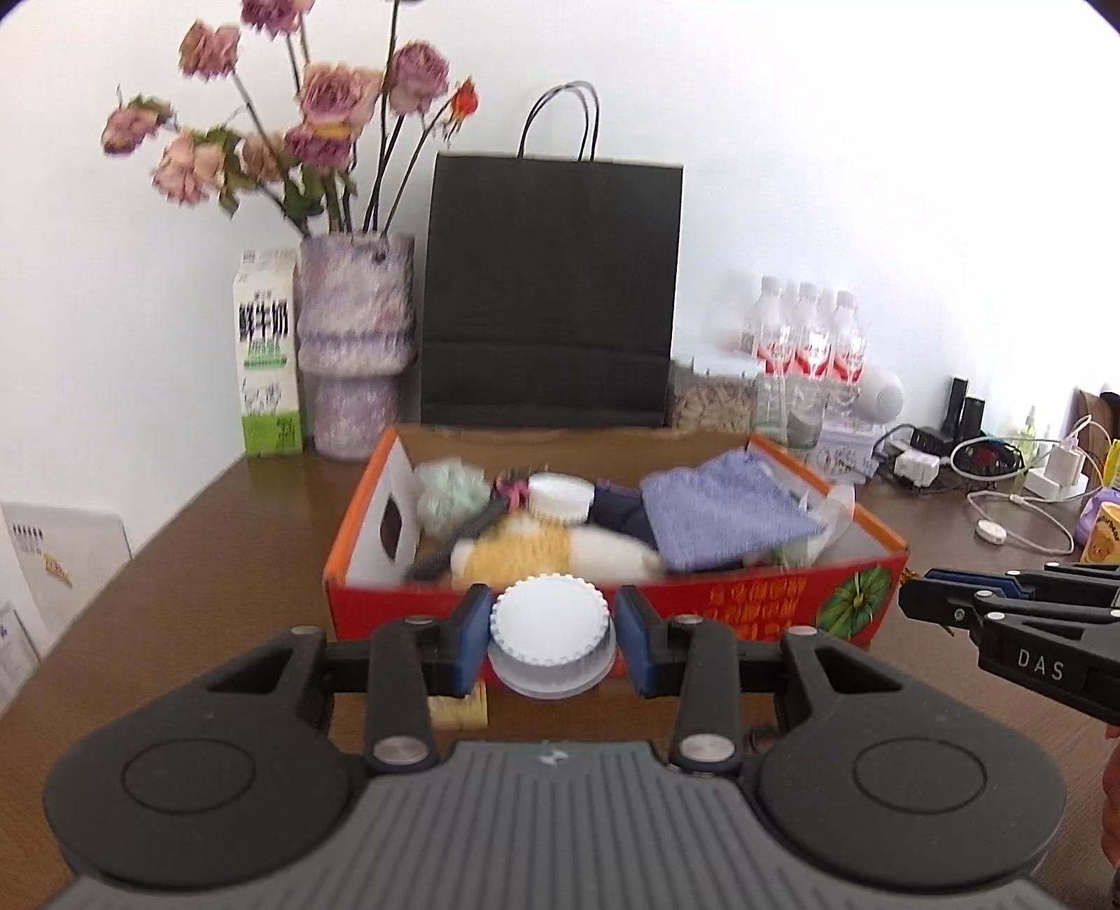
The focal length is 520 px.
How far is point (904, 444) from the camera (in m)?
0.690
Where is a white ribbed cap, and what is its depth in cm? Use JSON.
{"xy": [548, 624], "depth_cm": 13.4}
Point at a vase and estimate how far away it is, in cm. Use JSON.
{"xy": [355, 344], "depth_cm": 48.3}
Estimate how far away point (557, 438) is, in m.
0.439
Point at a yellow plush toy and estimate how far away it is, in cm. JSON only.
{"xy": [518, 550], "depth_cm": 27.7}
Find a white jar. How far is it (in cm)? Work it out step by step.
Pixel: (558, 495)
Edge pixels: (528, 487), (590, 506)
Size in pixels = √((590 - 528)² + (506 - 487)²) = 65 px
Actual size ≈ 3.9 cm
Distance from the camera = focal length · actual size / size in pixels = 520 · 3.9 / 65 = 31.2 cm
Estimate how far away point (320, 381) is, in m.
0.518
